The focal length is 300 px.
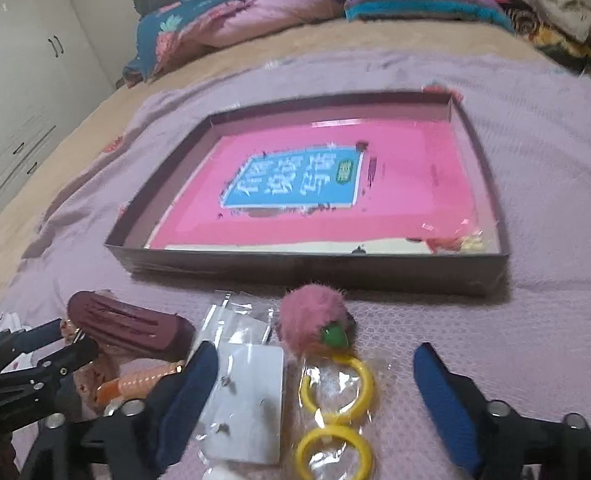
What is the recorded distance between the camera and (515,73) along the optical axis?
0.356 metres

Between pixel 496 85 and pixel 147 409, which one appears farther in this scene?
pixel 496 85

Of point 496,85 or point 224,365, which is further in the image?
point 496,85

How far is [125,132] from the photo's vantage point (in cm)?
50.3

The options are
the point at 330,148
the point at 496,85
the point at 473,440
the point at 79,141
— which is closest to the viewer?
the point at 473,440

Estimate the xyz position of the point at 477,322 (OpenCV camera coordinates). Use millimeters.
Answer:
(103, 45, 144)

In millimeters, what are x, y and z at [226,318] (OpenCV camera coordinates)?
(-41, 45, 170)

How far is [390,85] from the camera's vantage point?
36.7cm

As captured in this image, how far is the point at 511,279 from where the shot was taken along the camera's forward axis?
0.152m

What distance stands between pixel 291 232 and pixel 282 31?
3.819 ft

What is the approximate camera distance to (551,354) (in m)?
0.114

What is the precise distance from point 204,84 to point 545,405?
698mm

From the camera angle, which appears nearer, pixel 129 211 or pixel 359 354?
pixel 359 354

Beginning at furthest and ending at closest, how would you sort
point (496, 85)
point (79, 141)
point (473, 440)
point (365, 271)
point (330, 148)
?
1. point (79, 141)
2. point (496, 85)
3. point (330, 148)
4. point (365, 271)
5. point (473, 440)

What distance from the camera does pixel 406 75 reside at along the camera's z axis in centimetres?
38.6

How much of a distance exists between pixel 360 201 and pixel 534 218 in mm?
140

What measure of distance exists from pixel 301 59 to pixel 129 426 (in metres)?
0.628

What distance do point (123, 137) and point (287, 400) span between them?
549mm

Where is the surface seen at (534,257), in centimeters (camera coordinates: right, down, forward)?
(15.9, 0.8, 15.4)

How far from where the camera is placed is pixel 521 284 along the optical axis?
0.147m

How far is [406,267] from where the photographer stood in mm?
151

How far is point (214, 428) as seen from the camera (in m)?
0.130

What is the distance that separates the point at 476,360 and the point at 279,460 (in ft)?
0.388
